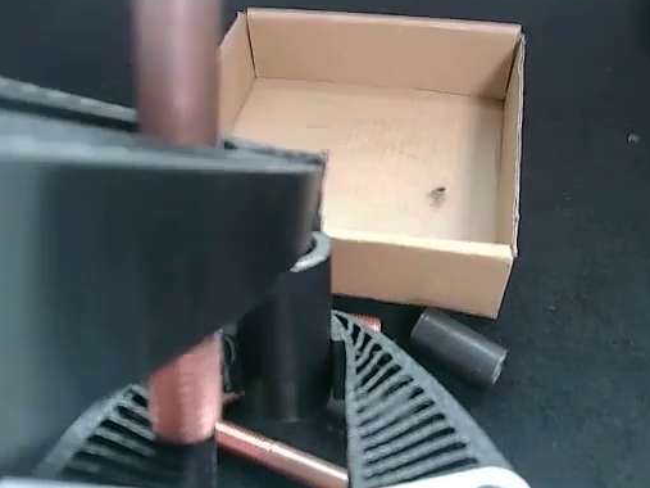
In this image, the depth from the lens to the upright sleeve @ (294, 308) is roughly 0.111 m.
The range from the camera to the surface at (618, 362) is 0.241 m.
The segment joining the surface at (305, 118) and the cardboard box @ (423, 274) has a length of 0.152 m.
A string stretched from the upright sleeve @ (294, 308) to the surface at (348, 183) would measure 0.221 m.
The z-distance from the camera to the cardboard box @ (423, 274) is 0.260 m.
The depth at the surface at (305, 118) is 0.366 m.
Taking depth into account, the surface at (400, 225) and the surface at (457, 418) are 0.213 m apart.
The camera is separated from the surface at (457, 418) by 0.093 m.
